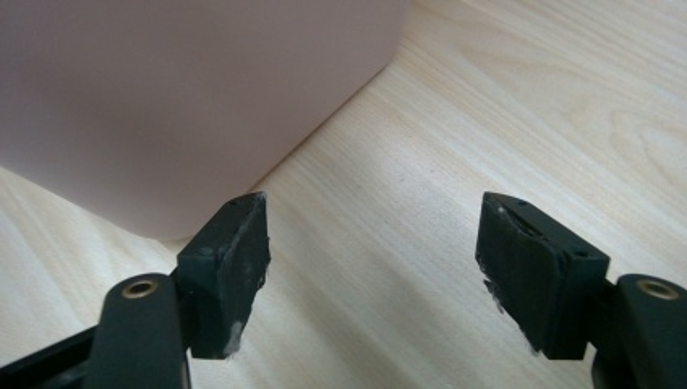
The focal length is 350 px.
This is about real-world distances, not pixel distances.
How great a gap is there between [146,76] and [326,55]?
0.07 metres

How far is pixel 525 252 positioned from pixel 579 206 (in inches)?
3.45

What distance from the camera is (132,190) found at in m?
0.10

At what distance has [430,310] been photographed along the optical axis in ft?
0.42

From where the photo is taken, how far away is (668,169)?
0.495ft

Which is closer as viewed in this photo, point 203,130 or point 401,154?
point 203,130

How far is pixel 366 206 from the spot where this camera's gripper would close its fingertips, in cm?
3.1

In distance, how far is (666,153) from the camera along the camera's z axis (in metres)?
0.15

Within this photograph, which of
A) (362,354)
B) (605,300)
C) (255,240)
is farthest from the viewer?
(362,354)

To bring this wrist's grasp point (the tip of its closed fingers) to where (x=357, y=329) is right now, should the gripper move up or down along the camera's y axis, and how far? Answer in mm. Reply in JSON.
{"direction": "down", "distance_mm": 41}

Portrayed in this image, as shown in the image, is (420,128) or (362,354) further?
(420,128)

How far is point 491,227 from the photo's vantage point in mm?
92

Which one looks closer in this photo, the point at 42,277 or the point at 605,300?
the point at 605,300

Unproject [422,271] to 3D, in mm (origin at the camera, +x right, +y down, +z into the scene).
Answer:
(30, 29, 133)

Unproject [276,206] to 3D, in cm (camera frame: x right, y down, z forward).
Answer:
(-2.7, 0.5, 14.3)

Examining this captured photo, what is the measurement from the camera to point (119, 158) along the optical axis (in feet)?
0.28

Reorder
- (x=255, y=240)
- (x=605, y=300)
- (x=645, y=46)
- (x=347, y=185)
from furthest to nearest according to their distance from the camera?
(x=645, y=46) > (x=347, y=185) > (x=255, y=240) > (x=605, y=300)

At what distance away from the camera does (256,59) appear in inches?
3.88

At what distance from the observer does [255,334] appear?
0.12 metres

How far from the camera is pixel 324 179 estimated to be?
0.485 feet

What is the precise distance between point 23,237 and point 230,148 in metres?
0.10

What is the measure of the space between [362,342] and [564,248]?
7.8 centimetres

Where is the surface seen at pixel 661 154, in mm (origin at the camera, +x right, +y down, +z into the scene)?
(140, -17, 154)

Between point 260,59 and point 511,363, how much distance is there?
0.420 ft

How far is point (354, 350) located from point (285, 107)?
8.8 centimetres

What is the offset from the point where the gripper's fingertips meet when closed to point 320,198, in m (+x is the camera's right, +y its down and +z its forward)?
(-0.018, -0.005, 0.032)

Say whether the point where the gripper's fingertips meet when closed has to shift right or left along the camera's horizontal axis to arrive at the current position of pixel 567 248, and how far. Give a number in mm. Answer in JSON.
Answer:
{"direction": "right", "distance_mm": 35}
